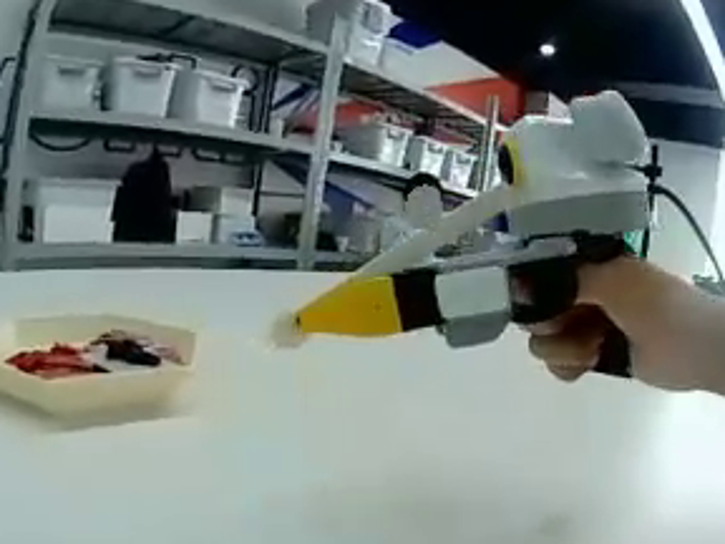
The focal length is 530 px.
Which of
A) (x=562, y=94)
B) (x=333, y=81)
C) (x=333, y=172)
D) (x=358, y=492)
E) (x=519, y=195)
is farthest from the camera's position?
(x=562, y=94)

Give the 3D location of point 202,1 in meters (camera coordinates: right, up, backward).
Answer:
(-0.893, 1.611, -2.713)

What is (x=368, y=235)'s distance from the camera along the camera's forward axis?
9.745ft

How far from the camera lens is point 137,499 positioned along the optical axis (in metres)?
0.243

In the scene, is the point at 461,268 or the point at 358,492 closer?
the point at 461,268

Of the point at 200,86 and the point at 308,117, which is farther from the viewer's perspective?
the point at 308,117

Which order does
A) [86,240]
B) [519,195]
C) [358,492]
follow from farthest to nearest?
[86,240] > [358,492] > [519,195]

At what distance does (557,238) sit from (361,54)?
2915 mm

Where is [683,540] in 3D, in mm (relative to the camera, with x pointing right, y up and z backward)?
(212, -162, -266)

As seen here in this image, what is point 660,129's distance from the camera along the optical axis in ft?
16.189

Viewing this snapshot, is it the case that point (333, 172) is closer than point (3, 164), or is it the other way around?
point (3, 164)

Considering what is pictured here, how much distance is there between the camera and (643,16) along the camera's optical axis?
3327mm

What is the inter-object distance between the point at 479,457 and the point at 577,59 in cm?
503.8

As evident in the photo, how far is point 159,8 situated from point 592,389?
2329mm

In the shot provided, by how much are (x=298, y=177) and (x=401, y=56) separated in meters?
1.010

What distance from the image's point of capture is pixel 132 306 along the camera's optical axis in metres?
0.736

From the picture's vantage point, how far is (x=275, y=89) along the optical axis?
311.4 centimetres

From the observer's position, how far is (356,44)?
112.45 inches

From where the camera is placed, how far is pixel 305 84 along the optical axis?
3240 millimetres

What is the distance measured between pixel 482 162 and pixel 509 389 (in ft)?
11.154

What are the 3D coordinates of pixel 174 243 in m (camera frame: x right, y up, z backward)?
(-0.903, 0.163, -2.475)

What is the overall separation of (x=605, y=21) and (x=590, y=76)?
1.170 m

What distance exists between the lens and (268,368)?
1.695 feet
